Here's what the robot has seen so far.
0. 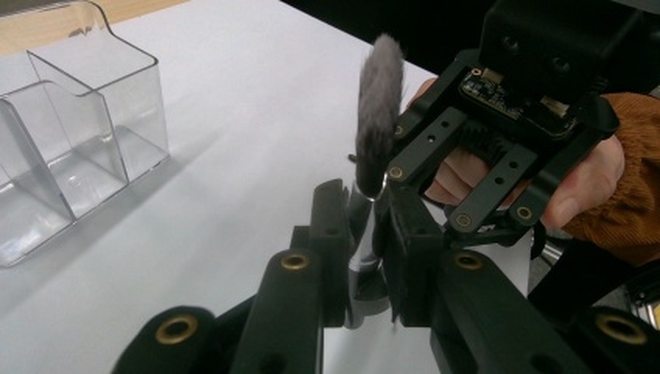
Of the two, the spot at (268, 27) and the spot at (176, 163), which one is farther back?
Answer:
the spot at (268, 27)
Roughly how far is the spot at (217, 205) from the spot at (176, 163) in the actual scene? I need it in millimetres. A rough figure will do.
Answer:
51mm
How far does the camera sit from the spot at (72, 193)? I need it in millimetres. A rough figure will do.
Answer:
206mm
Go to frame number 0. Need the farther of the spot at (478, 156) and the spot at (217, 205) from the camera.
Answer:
the spot at (217, 205)
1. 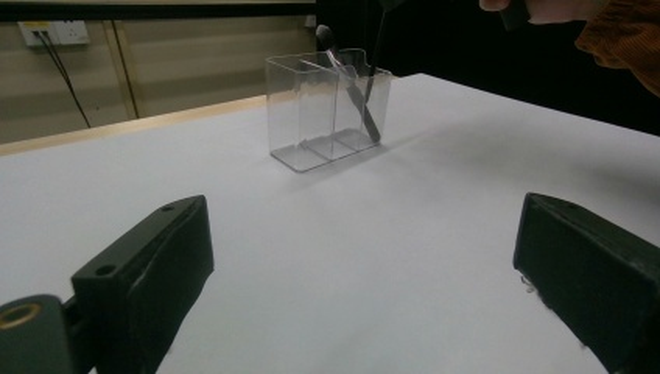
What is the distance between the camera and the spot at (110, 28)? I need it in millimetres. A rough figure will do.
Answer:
1198mm
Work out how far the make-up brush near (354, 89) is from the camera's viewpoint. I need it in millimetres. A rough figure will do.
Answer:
335mm
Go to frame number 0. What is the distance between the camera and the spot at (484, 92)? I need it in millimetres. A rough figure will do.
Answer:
143mm
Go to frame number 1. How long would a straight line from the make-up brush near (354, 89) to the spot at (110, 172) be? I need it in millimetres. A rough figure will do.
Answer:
250mm
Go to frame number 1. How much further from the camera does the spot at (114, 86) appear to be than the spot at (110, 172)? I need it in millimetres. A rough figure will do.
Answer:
963mm
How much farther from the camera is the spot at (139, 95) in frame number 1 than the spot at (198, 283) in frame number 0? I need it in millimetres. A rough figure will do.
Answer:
1147mm
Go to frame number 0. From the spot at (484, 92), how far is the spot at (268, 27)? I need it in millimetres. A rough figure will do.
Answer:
390mm
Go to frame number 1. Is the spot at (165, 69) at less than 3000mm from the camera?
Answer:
yes
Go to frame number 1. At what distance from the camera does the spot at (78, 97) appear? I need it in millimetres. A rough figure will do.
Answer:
1220mm
